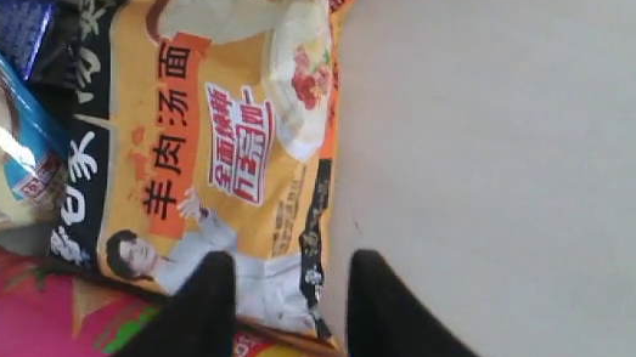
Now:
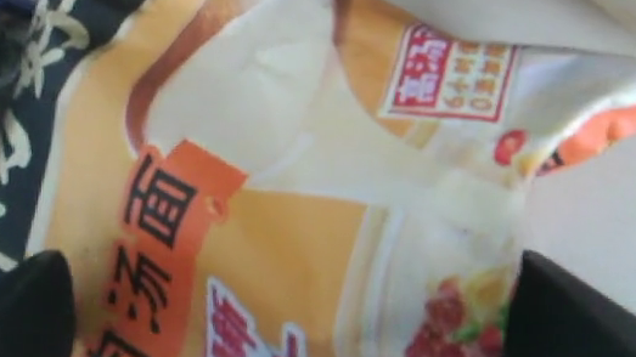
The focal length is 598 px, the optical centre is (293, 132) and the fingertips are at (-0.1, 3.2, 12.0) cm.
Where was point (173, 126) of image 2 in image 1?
[171, 29]
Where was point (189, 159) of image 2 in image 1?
[183, 39]
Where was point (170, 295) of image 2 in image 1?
[188, 102]
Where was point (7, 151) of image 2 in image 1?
[87, 66]
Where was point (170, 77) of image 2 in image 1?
[165, 6]
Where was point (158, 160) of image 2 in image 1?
[169, 43]
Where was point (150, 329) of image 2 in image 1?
[182, 125]
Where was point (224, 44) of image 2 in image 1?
out of view
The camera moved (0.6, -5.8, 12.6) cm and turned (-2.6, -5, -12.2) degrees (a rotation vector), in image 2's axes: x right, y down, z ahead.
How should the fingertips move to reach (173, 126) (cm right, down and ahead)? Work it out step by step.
Match in image 1: (171, 29)
Lens distortion: small
Corrected for the turn = (171, 29) rotated by (2.6, 5, 12.2) degrees = (250, -16)
Shift in y = -16 - 126 = -142 px
Pixels from centre = -16 - 132 = -148 px
Depth = (focal length × move down - pixels from centre × move ahead) / shift = (598 × (-5.8) - (-148) × 12.6) / (-142) = (-3468.4 - (-1864.8)) / (-142) = -1603.6 / (-142) = 11.3 cm
Right of the camera = (x - centre x) × depth / focal length = (173 - 293) × 11.3 / 598 = -2.3 cm
Down from the camera = (y - centre y) × depth / focal length = (126 - 132) × 11.3 / 598 = -0.1 cm
Offset = (right, down, depth) - fingertips = (-2.3, -0.1, 11.3) - (-0.1, 3.2, 12.0) = (-2.2, -3.3, -0.7) cm
Between the fingers? no
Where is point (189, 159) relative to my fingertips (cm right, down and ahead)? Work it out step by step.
Match in image 1: (183, 39)
Lens distortion: small
Corrected for the turn = (183, 39) rotated by (2.6, 5, 12.2) degrees = (260, -3)
Shift in y = -3 - 159 = -162 px
Pixels from centre = -3 - 132 = -135 px
Depth = (focal length × move down - pixels from centre × move ahead) / shift = (598 × (-5.8) - (-135) × 12.6) / (-162) = (-3468.4 - (-1701)) / (-162) = -1767.4 / (-162) = 10.9 cm
Right of the camera = (x - centre x) × depth / focal length = (189 - 293) × 10.9 / 598 = -1.9 cm
Down from the camera = (y - centre y) × depth / focal length = (159 - 132) × 10.9 / 598 = 0.5 cm
Offset = (right, down, depth) - fingertips = (-1.9, 0.5, 10.9) - (-0.1, 3.2, 12.0) = (-1.8, -2.7, -1.1) cm
Between the fingers? no
